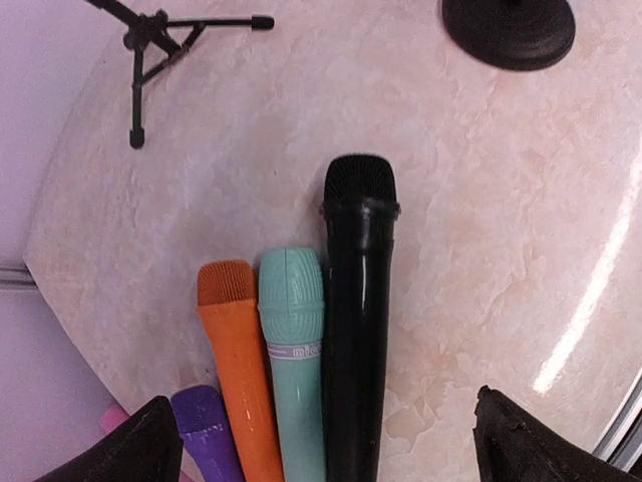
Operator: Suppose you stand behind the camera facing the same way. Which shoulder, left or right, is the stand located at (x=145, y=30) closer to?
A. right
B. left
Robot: B
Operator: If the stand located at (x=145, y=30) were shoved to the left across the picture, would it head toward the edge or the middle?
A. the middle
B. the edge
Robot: B
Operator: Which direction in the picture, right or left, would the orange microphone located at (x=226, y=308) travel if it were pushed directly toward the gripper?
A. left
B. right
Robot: B
